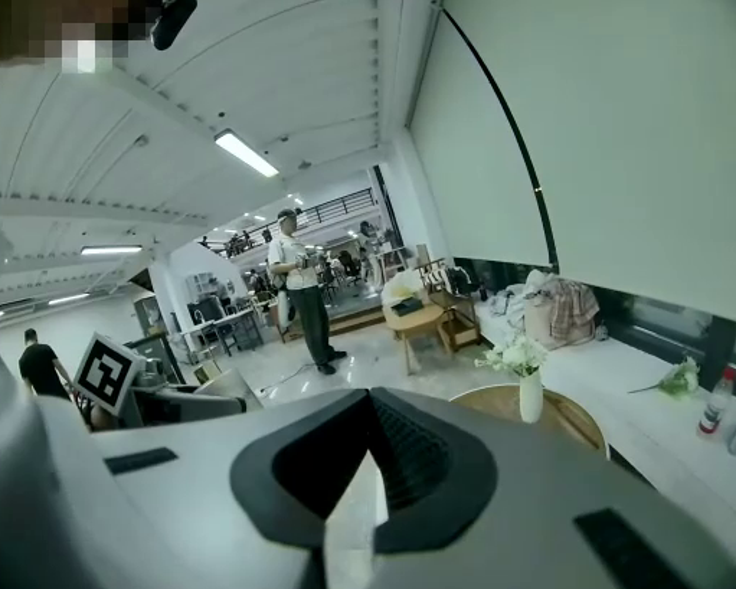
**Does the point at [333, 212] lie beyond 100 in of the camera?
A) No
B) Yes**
B

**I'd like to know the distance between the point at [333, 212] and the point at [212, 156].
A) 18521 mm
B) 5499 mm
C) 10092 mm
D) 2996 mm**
D

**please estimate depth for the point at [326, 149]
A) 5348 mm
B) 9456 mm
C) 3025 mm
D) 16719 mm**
C

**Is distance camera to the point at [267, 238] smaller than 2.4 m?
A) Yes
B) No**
B

